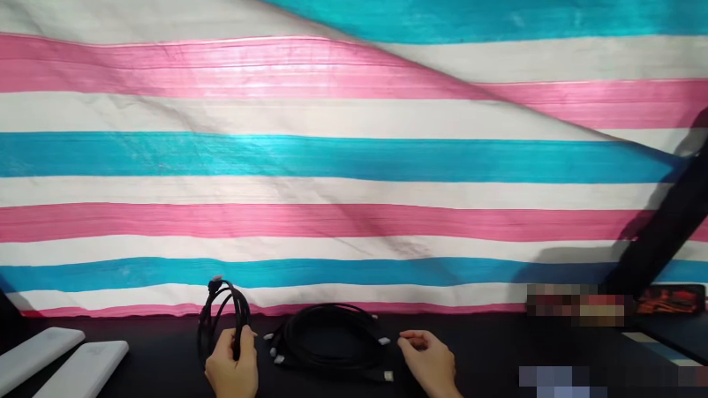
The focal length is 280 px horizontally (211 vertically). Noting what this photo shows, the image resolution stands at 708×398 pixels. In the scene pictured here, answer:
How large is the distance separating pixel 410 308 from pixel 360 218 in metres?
0.266

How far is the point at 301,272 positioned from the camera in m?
0.480

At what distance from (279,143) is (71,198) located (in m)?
0.327

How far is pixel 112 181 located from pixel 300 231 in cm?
29.3

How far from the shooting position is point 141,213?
382 mm

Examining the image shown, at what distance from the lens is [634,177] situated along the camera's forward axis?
51.5 cm

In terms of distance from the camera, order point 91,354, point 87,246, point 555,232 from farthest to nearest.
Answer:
point 555,232 → point 87,246 → point 91,354

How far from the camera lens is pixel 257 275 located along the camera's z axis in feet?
1.526

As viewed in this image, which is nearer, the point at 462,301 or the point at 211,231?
the point at 211,231

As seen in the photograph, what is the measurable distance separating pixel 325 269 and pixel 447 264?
0.733ft

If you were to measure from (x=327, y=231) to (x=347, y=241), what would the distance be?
4.2 centimetres

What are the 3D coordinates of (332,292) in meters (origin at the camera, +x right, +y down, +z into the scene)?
(-0.038, 0.232, 0.502)

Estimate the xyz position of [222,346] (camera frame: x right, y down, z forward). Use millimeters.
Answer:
(-154, 233, 280)

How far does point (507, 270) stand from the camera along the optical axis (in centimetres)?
55.9

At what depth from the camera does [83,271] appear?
38.9cm

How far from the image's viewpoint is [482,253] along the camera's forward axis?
527 millimetres

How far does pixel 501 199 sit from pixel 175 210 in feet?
1.621

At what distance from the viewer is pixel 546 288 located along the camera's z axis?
0.604 metres

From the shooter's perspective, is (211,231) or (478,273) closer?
(211,231)

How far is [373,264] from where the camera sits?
0.501 m

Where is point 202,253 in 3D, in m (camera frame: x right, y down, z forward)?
(-0.253, 0.118, 0.422)

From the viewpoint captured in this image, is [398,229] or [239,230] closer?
[239,230]

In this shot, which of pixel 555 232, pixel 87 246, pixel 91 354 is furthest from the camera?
pixel 555 232
